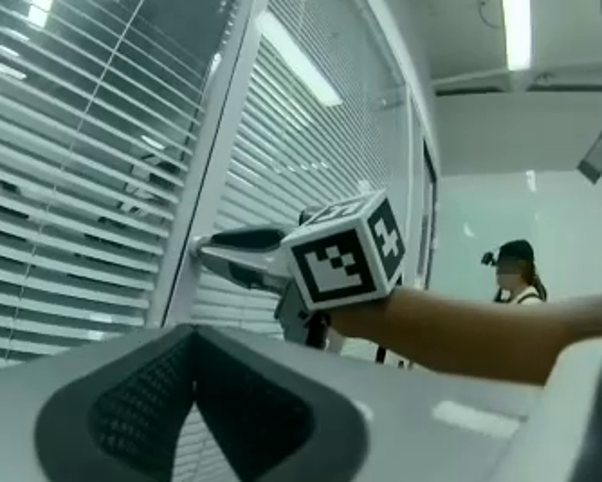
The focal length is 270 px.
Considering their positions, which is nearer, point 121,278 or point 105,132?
point 105,132

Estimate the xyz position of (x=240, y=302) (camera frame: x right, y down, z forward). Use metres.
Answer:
(-0.095, 0.103, 0.446)

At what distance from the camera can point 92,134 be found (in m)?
0.215

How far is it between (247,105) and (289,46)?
0.235m

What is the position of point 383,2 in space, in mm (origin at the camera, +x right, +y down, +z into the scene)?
(606, -1352, 1330)

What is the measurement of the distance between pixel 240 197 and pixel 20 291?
0.329 m

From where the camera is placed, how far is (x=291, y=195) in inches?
21.53

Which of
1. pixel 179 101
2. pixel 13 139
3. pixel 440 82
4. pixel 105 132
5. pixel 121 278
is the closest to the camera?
pixel 13 139

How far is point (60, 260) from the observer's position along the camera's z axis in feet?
0.656

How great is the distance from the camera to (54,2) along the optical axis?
0.460 ft

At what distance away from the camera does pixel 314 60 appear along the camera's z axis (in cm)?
61.8

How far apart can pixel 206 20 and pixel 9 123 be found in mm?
336

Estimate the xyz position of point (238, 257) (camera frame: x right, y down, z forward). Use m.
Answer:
(-0.064, 0.018, 0.283)

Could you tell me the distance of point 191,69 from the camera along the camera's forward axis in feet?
1.036

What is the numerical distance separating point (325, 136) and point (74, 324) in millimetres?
640

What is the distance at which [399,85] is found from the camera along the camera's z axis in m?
1.454

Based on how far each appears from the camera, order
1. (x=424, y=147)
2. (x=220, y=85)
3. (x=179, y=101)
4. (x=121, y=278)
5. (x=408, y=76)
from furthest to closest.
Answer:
1. (x=424, y=147)
2. (x=408, y=76)
3. (x=220, y=85)
4. (x=179, y=101)
5. (x=121, y=278)

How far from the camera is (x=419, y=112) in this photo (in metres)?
1.966

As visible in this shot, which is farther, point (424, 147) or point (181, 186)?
point (424, 147)

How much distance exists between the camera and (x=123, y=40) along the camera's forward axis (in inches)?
8.71

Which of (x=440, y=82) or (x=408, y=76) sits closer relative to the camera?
(x=408, y=76)

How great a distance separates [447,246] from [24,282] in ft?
10.243

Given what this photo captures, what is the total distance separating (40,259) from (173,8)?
0.384m
